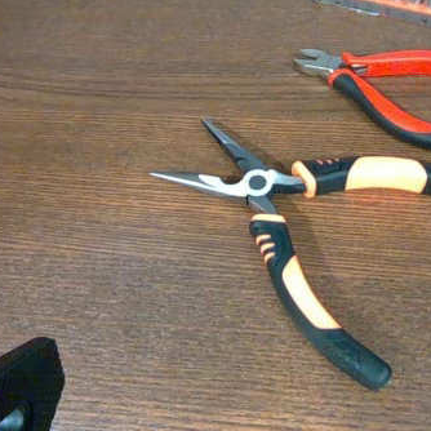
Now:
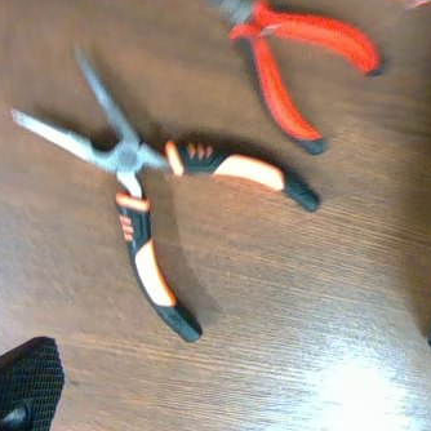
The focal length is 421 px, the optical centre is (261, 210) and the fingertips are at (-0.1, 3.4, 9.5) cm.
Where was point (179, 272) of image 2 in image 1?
[337, 305]
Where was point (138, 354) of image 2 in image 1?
out of view
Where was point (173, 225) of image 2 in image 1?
[317, 253]
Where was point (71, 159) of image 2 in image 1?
[202, 206]
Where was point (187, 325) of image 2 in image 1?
[366, 359]
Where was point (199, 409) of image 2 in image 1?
out of view
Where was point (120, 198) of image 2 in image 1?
[254, 216]
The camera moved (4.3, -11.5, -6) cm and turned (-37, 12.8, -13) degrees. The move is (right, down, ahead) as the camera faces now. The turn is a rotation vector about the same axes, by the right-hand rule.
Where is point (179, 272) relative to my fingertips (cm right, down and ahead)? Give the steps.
Match in image 1: (337, 305)
Lens distortion: small
With the camera's turn undone = (337, 305) rotated by (37, -12.8, 13) degrees = (250, 27)
Shift in y = 27 − 272 = -245 px
Pixels from centre = 27 − 210 = -183 px
Depth = (focal length × move down − pixels from centre × move ahead) ÷ shift = (421 × (-11.5) − (-183) × (-6)) ÷ (-245) = (-4841.5 − 1098) ÷ (-245) = -5939.5 ÷ (-245) = 24.2 cm
Right of the camera = (x − centre x) × depth ÷ focal length = (179 − 261) × 24.2 ÷ 421 = -4.7 cm
Down from the camera = (y − centre y) × depth ÷ focal length = (272 − 210) × 24.2 ÷ 421 = 3.6 cm
From the fingertips = (right, down, depth) − fingertips = (-4.7, 3.6, 24.2) − (-0.1, 3.4, 9.5) = (-4.6, 0.2, 14.7) cm
Would the fingertips close on that exact spot? no
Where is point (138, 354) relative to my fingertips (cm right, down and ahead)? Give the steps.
Match in image 1: out of view, so can't triangulate
Depth ≈ 24.7 cm
Right of the camera = (x − centre x) × depth ÷ focal length = (138 − 261) × 24.7 ÷ 421 = -7.2 cm
Down from the camera = (y − centre y) × depth ÷ focal length = (354 − 210) × 24.7 ÷ 421 = 8.4 cm
From the fingertips = (right, down, depth) − fingertips = (-7.2, 8.4, 24.7) − (-0.1, 3.4, 9.5) = (-7.1, 5.0, 15.2) cm
Would the fingertips close on that exact spot? no
